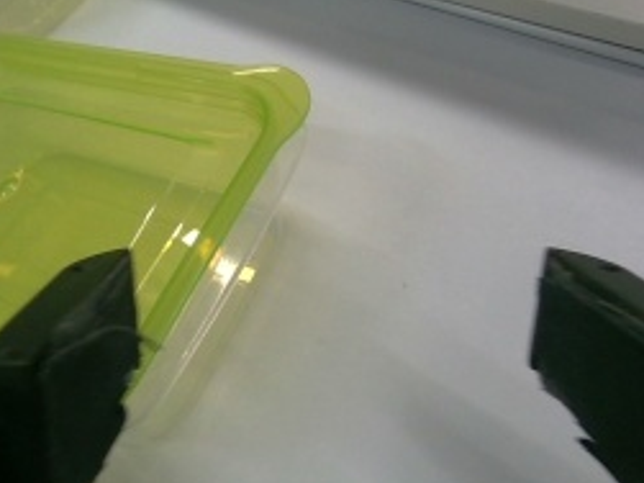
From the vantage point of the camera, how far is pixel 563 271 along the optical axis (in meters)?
0.09

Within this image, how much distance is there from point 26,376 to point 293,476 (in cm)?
9.5

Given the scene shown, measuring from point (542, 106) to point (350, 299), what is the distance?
3.72 inches

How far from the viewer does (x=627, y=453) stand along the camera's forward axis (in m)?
0.07

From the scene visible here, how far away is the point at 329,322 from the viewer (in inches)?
6.50

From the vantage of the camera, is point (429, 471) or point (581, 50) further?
point (581, 50)

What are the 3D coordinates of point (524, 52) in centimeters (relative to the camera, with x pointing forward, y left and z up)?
(20.8, -7.3, 6.8)

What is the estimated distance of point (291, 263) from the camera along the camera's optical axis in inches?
7.04

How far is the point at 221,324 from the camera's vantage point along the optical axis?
0.17 meters

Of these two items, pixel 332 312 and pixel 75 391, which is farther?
pixel 332 312

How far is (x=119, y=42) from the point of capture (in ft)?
0.88

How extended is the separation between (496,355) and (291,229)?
0.07m

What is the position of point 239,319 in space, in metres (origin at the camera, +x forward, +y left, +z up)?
(0.171, 0.026, -0.024)

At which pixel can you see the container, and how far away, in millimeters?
[24,219], 194 millimeters

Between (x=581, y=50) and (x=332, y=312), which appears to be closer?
(x=332, y=312)

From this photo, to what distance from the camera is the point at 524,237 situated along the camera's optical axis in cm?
16.8

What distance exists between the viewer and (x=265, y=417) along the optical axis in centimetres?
15.3

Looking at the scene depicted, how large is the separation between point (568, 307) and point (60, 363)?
7.1 cm
